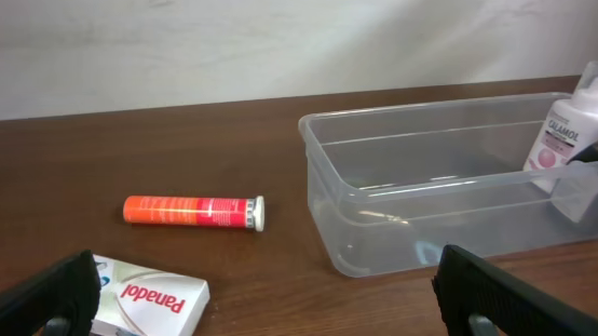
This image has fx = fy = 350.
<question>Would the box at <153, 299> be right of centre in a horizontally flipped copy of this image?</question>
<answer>Yes.</answer>
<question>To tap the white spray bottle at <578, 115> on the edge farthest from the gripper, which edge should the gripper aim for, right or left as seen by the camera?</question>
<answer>Right.</answer>
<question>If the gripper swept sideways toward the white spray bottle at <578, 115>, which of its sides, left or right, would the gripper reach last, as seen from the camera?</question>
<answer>Right.</answer>
